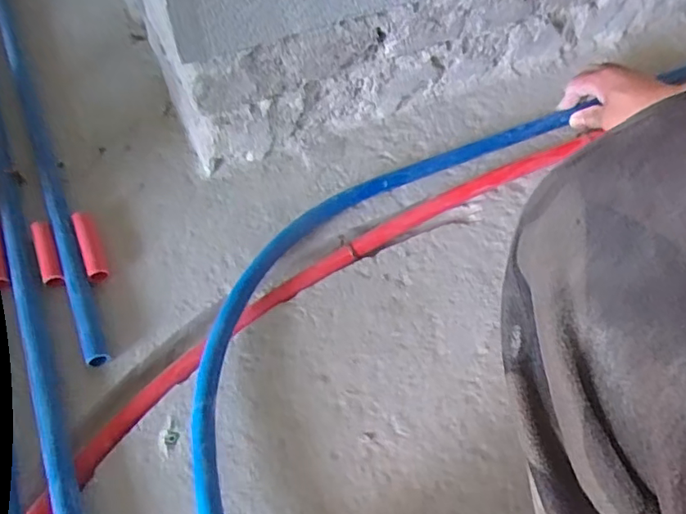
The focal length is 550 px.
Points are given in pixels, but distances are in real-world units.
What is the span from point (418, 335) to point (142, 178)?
365mm

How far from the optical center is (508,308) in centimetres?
20.6

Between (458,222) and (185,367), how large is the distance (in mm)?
327

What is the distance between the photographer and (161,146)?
26.49 inches

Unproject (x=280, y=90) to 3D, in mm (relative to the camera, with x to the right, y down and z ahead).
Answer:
(-68, -181, 602)

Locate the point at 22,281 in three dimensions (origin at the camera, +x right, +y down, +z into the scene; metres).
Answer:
(-0.316, 0.024, 0.547)

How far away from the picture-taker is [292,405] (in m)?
0.497

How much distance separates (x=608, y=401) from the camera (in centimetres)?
16.8

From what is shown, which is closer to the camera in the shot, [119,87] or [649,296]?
[649,296]

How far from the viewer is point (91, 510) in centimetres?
43.8

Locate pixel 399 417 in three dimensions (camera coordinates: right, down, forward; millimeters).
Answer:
(50, 144, 497)

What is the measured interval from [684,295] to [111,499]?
44.6 cm

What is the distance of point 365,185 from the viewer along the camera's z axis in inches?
24.45

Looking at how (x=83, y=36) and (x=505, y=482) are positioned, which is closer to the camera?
(x=505, y=482)

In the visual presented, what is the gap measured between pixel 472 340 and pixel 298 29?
0.350 m

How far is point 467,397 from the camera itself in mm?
507

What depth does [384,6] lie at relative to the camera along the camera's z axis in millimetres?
570

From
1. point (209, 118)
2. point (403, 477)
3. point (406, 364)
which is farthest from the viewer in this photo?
point (209, 118)

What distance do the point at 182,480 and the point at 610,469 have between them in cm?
38.7

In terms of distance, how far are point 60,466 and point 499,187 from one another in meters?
0.520

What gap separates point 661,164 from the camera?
0.166 m

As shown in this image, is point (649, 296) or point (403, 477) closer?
point (649, 296)

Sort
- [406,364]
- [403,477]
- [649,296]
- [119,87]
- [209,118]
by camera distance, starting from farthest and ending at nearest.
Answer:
[119,87]
[209,118]
[406,364]
[403,477]
[649,296]
